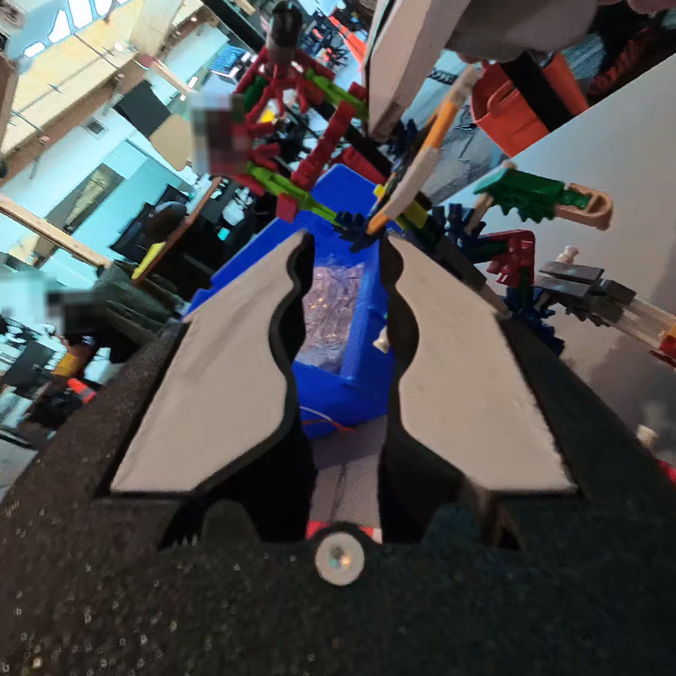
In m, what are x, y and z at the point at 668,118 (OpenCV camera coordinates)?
(0.206, -0.138, 0.245)

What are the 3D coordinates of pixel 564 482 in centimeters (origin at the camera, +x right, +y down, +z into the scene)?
(3.3, 2.0, 6.6)

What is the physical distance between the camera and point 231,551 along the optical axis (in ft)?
0.186

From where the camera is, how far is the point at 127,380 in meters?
0.083

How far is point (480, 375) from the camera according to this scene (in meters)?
0.082

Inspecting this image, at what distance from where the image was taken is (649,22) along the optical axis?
1.259 meters

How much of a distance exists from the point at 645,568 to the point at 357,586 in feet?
0.118

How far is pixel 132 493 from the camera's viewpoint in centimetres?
6.7

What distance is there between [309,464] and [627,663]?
12.33 inches

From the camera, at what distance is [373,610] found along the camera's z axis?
0.169ft

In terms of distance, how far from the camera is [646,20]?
1259 millimetres

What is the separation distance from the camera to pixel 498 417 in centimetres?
7.5

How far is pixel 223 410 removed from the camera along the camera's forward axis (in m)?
0.077

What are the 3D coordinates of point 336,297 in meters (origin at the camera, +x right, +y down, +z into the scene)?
(0.001, -0.041, 0.380)
